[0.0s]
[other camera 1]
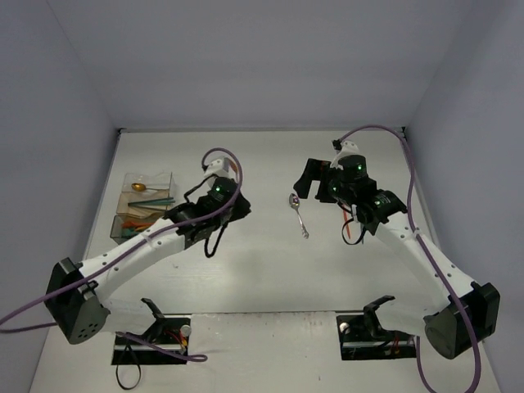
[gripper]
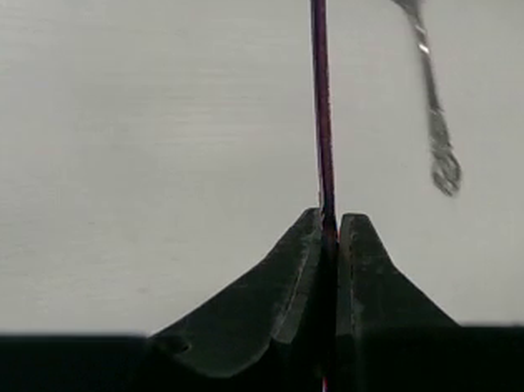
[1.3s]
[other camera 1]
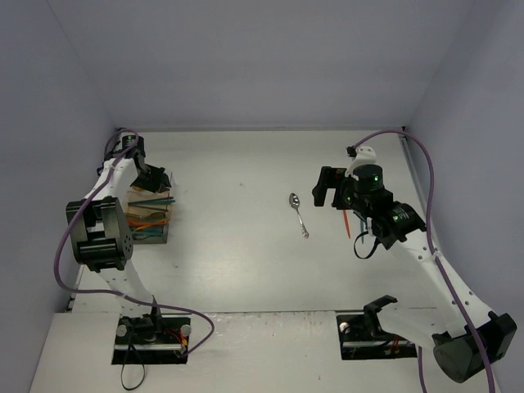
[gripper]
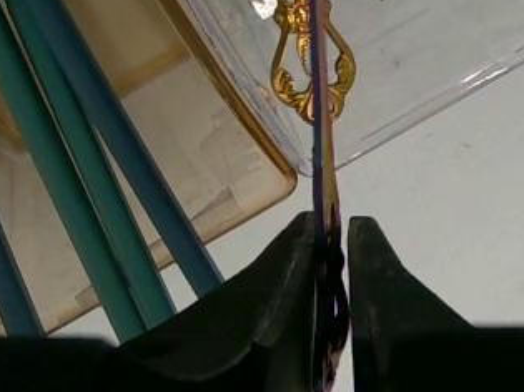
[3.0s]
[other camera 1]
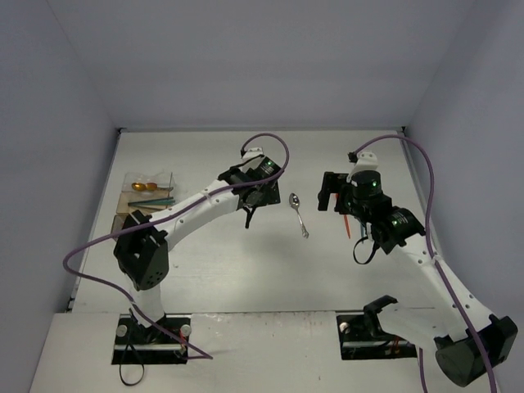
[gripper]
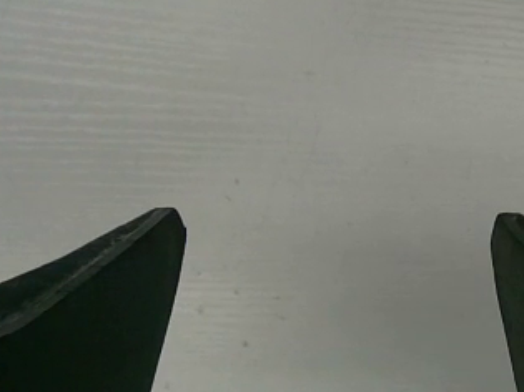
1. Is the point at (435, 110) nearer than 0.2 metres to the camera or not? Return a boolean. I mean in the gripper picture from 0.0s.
false
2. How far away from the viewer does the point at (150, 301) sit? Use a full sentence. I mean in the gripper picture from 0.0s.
The distance between the lens and the point at (150, 301) is 0.315 metres.
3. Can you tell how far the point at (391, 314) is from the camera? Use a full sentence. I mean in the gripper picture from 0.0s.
Along the camera's viewing axis, the point at (391, 314) is 0.084 metres out.
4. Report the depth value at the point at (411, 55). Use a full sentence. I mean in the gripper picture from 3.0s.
The camera sees the point at (411, 55) at a depth of 0.259 metres.
